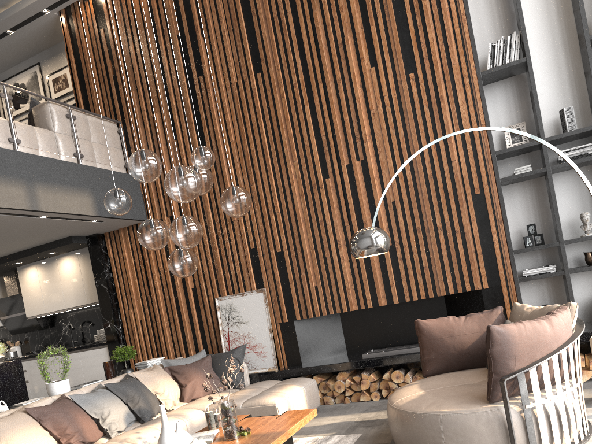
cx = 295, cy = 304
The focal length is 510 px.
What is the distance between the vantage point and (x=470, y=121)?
507 cm

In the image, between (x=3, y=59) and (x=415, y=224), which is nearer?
(x=415, y=224)

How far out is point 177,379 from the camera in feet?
18.4

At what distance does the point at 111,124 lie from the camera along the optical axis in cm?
658

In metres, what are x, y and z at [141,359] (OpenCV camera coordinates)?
(-2.13, 0.76, 6.98)

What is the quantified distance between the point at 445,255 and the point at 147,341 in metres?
4.08

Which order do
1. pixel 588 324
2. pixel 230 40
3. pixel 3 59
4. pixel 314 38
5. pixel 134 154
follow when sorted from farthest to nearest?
1. pixel 3 59
2. pixel 230 40
3. pixel 314 38
4. pixel 588 324
5. pixel 134 154

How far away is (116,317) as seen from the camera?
7.02 m

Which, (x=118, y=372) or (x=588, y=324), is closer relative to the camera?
(x=588, y=324)

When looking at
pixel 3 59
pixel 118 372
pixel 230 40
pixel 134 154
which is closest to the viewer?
pixel 134 154

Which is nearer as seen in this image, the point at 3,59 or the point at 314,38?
the point at 314,38

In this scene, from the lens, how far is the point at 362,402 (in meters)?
5.57

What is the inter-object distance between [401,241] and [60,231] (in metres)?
4.22

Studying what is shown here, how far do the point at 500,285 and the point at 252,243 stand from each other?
285cm

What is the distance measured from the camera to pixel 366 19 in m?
5.39

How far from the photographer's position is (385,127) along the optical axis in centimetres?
538

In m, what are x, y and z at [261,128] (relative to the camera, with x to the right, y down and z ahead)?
(-0.41, -2.06, 5.94)

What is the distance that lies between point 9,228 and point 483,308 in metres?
5.28

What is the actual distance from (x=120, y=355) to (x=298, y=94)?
3.61 meters

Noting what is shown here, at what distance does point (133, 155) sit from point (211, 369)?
303 centimetres

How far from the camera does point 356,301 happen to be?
571 centimetres

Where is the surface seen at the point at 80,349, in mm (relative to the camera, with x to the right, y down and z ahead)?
(-3106, 649, 7279)

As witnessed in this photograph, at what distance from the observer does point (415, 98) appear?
17.2 ft
